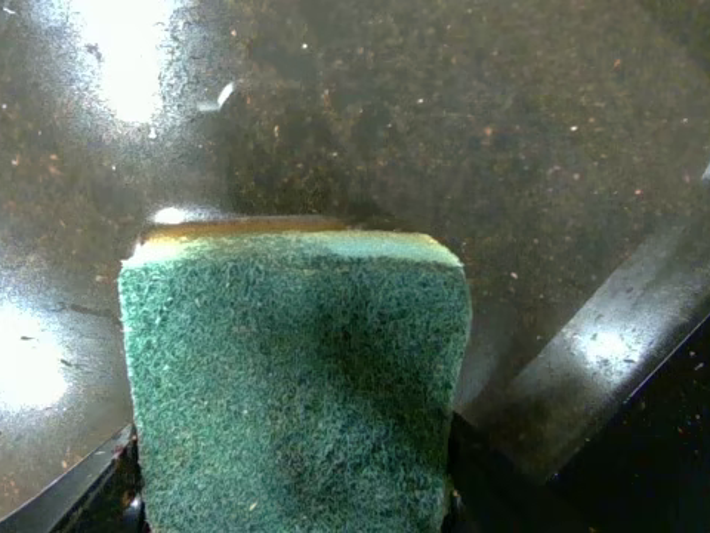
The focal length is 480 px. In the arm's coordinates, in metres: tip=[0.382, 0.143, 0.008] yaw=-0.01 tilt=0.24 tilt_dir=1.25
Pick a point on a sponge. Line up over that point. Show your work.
Sponge: pixel (293, 369)
Spot straight below the gripper: (296, 437)
Error right in the image ≈ -0.001 m
Error up in the image ≈ 0.021 m
Image right, in the arm's axes = (cos(yaw), sin(yaw)) = (cos(-0.01), sin(-0.01)) = (1.000, -0.010)
Image up, in the arm's axes = (-sin(yaw), cos(yaw)) = (0.010, 1.000)
Move = error right * image right + error up * image up = -0.001 * (1.000, -0.010) + 0.021 * (0.010, 1.000) = (-0.001, 0.021) m
New position = tip + move = (0.382, 0.143) + (-0.001, 0.021) = (0.381, 0.164) m
Length of the move = sqrt((-0.001)^2 + 0.021^2) = 0.021 m
Lined up to begin with (within 0.02 m)? 0.021 >= 0.02, so no
